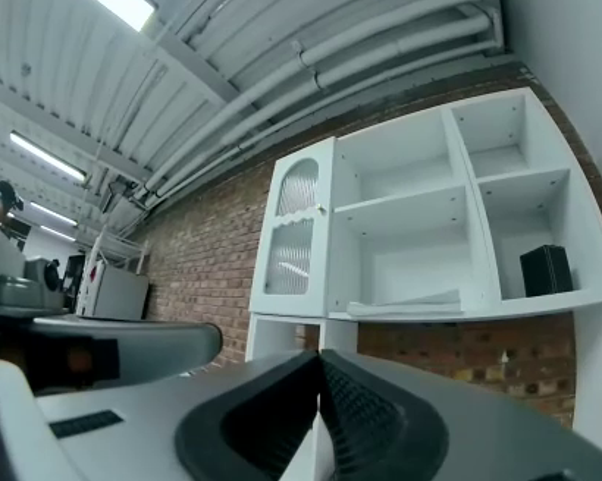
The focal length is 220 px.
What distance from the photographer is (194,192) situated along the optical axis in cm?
244.2

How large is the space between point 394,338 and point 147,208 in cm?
353.6

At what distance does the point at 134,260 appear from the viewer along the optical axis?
10.068 feet

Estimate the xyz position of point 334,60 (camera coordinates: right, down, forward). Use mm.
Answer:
(173, -1067, 1097)

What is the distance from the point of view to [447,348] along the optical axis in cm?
58.1

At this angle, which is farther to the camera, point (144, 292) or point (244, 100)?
point (144, 292)

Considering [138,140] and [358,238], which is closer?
[358,238]

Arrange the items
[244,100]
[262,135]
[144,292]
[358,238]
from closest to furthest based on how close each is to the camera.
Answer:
[358,238]
[244,100]
[262,135]
[144,292]

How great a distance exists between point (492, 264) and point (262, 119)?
1.57 meters

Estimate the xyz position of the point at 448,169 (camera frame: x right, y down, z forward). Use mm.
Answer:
(567, -282, 731)

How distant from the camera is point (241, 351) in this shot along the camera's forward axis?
3.730 ft

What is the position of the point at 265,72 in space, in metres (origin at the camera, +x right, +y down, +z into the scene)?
(-0.301, -1.293, 1.483)

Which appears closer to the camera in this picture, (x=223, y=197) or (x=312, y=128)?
(x=312, y=128)

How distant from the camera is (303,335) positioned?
36.89 inches

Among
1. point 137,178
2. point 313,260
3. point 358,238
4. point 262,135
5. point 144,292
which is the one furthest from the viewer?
point 137,178

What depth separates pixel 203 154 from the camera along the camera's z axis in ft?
6.14

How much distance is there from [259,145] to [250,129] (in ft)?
0.75

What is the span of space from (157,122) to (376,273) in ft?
8.44

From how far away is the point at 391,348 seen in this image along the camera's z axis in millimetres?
689

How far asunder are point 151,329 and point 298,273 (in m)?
0.60

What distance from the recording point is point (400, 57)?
0.95 m

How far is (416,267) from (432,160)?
45.6 cm

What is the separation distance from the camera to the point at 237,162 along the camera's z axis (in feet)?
6.54
